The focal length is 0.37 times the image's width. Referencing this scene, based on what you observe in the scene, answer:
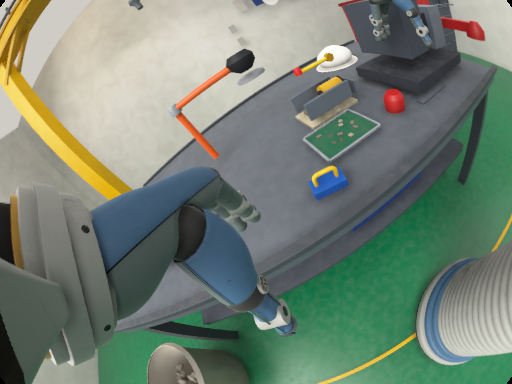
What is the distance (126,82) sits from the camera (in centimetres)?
263.7

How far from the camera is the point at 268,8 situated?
2.455 meters

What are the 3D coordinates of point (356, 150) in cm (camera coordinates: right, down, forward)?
(30.2, -12.5, 50.7)

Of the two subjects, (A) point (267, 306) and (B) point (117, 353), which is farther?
(B) point (117, 353)

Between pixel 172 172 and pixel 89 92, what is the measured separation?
11.605ft

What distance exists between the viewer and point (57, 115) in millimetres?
2299

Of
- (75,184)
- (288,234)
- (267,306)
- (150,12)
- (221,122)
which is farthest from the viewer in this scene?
(75,184)

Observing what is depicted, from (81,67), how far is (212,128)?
3773 millimetres

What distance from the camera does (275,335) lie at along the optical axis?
103.1cm

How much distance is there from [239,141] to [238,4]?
343.9 centimetres

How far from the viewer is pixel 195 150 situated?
126.1 centimetres

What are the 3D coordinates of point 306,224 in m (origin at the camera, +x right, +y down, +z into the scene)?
(0.127, 0.081, 0.461)

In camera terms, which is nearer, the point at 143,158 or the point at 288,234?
the point at 288,234

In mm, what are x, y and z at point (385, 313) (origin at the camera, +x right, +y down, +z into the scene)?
(753, 707, 765)

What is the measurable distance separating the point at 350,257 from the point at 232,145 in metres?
1.028

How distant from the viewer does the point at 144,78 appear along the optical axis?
8.951ft

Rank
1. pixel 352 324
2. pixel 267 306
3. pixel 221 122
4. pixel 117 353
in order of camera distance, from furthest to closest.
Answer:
pixel 117 353 > pixel 221 122 > pixel 352 324 > pixel 267 306

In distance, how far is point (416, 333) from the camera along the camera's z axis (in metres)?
0.543

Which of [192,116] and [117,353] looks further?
[192,116]

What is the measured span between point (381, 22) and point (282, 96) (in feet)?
2.521

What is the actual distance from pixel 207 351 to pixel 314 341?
714 mm

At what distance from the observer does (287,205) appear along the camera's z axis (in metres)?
0.532

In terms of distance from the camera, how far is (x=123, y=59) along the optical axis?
92.11 inches
